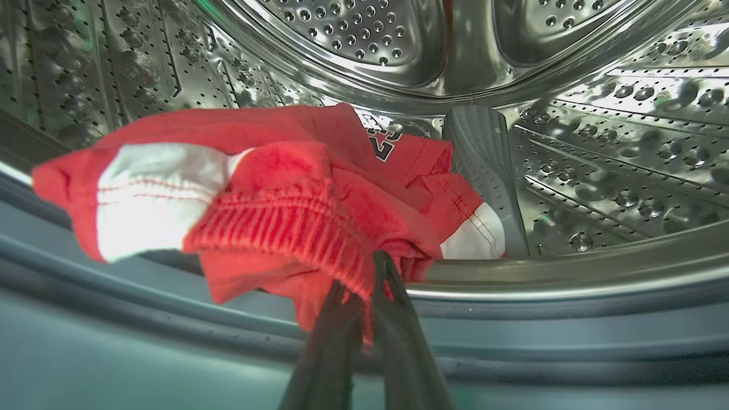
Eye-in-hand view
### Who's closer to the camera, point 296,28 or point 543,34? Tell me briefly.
Point 543,34 is nearer.

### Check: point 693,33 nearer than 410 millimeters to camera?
yes

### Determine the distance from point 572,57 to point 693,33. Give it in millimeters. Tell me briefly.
Somewhere around 91 millimeters.

